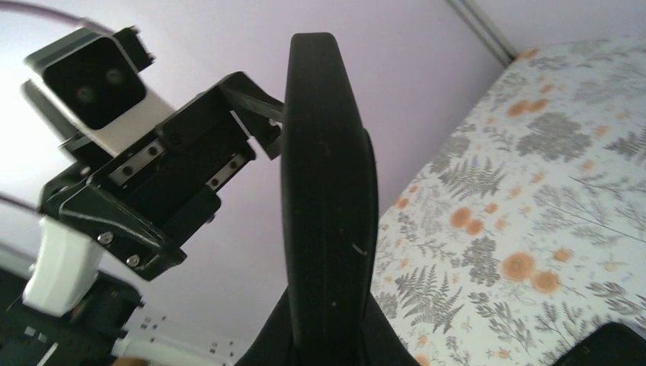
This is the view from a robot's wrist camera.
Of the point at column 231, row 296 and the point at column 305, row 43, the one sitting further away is the point at column 231, row 296.
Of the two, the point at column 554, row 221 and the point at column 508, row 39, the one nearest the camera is the point at column 554, row 221.
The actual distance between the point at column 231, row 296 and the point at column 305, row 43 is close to 33.7 in.
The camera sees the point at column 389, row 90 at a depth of 29.0 in.
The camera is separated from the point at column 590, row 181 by 16.3 in.
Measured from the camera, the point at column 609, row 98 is 18.2 in away.
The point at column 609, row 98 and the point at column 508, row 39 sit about 12.6 in from each other.
